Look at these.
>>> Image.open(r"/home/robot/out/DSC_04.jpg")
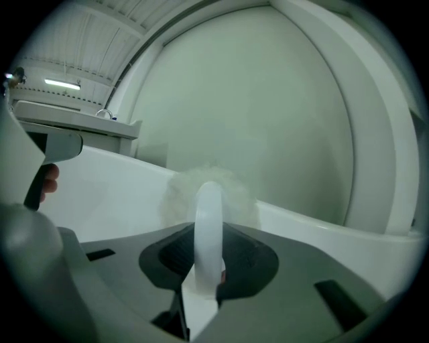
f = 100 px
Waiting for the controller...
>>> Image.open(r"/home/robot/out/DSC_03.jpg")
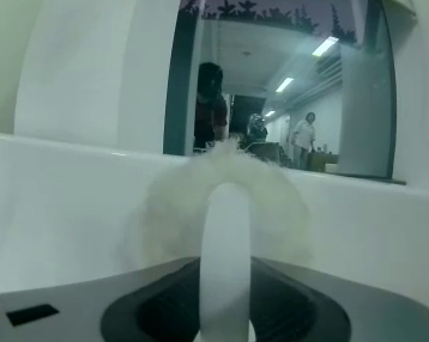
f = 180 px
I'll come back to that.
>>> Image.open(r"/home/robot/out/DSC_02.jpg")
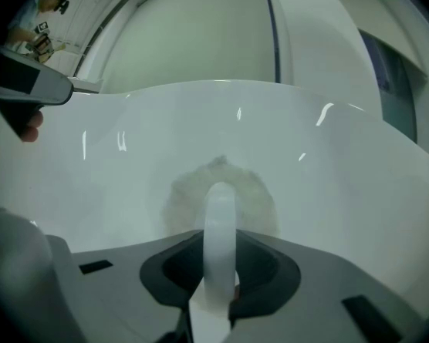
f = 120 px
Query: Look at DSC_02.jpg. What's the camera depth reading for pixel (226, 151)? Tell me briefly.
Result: Roughly 0.147 m.
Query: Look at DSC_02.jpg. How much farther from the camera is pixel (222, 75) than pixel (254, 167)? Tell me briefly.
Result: Pixel (222, 75) is 0.222 m farther back.
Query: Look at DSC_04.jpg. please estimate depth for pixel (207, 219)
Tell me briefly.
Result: It's 0.096 m away.
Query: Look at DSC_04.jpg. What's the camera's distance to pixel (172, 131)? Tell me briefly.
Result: The camera is 0.492 m from pixel (172, 131).
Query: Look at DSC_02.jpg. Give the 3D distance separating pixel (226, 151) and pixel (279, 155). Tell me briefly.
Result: About 0.070 m.
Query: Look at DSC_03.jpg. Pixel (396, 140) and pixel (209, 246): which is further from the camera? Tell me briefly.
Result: Pixel (396, 140) is further.
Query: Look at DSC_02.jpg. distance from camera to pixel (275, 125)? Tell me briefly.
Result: That's 0.141 m.
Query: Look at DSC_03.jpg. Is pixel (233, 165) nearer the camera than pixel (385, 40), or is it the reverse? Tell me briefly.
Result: Pixel (233, 165) is nearer.
